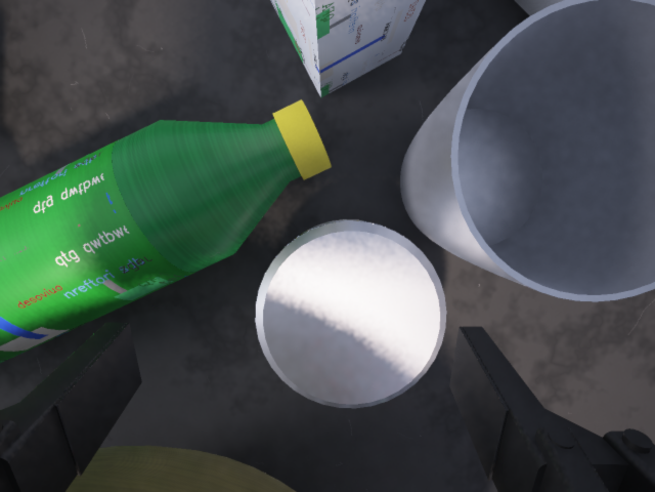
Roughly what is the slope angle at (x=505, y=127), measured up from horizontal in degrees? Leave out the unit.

0

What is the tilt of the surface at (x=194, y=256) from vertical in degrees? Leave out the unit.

33

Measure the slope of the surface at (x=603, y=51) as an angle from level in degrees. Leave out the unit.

89

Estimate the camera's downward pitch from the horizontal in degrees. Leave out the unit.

85

